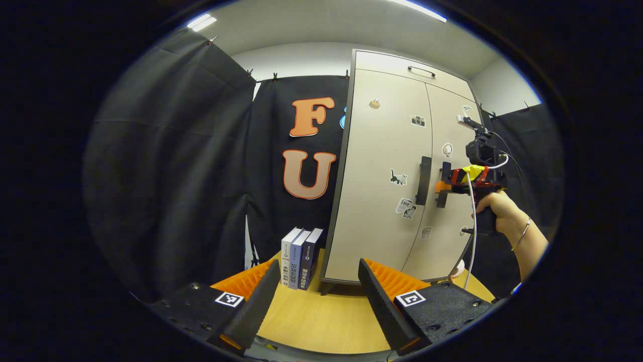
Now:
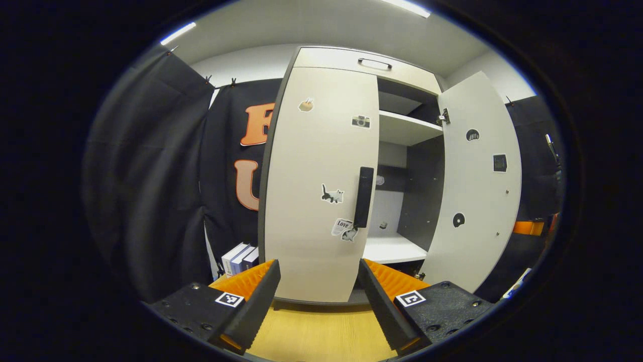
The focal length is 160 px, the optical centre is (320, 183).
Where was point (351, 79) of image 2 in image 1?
[406, 84]
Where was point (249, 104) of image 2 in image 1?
[295, 98]
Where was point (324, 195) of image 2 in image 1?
[392, 178]
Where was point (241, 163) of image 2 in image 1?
[290, 153]
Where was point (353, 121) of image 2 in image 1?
[412, 120]
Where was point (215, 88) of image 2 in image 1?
[256, 82]
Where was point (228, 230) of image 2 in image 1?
[268, 219]
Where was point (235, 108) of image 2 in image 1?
[280, 101]
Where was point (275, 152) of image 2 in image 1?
[351, 142]
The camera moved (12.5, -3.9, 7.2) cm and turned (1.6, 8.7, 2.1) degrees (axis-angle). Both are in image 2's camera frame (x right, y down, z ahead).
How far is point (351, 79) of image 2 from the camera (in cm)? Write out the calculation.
In image 1: (406, 84)
Lens distortion: too large to triangulate
Estimated depth ≈ 36.9 cm
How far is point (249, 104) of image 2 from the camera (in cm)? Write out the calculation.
In image 1: (295, 98)
Lens distortion: too large to triangulate
Estimated depth ≈ 87.3 cm
